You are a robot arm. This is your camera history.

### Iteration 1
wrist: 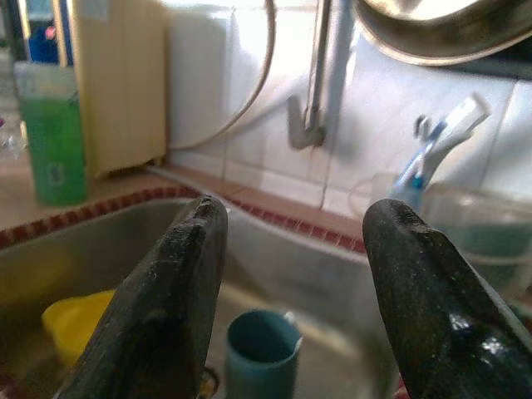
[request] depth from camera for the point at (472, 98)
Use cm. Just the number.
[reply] 32.0
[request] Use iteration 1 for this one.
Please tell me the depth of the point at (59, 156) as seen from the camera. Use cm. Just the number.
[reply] 40.9
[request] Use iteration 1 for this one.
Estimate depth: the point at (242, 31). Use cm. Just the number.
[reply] 51.2

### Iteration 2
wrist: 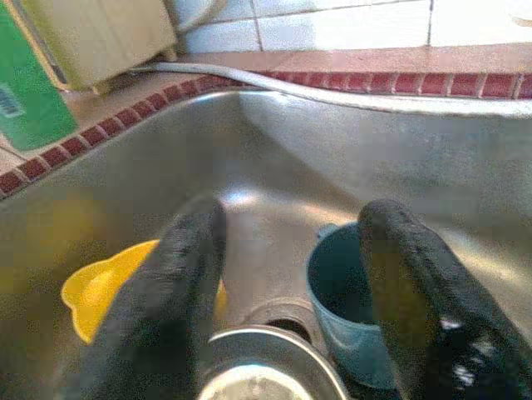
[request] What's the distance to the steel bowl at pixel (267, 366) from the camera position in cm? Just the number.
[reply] 25.4
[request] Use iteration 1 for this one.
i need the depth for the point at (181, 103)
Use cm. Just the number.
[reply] 60.0
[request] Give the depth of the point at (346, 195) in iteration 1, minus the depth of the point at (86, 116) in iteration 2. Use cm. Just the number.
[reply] 14.2
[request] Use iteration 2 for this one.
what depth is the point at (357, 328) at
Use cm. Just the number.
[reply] 17.6
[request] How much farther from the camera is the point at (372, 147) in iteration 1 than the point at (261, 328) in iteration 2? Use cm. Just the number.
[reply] 20.5
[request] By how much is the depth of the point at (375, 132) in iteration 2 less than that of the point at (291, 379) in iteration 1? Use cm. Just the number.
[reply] 7.7
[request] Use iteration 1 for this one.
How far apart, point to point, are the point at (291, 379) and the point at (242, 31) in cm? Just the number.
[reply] 47.5
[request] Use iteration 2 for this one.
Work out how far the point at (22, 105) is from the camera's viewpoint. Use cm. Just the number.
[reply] 28.4
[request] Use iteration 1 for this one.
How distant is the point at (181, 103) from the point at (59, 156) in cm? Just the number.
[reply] 24.6
